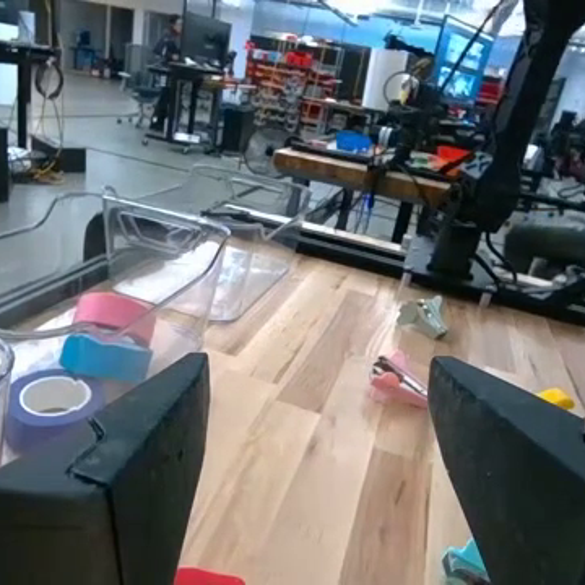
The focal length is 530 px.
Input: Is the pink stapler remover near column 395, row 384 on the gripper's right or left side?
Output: Right.
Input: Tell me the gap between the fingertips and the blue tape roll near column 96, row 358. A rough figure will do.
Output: 0.29 m.
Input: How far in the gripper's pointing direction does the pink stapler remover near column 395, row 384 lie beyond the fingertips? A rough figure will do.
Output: 0.31 m.
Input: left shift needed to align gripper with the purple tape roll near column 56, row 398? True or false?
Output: True.
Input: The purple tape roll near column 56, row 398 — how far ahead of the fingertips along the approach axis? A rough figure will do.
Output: 0.20 m.
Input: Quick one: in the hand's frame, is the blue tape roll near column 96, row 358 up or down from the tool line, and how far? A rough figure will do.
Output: Down 0.11 m.
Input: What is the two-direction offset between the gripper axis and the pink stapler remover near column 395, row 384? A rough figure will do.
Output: Right 0.09 m, down 0.17 m.
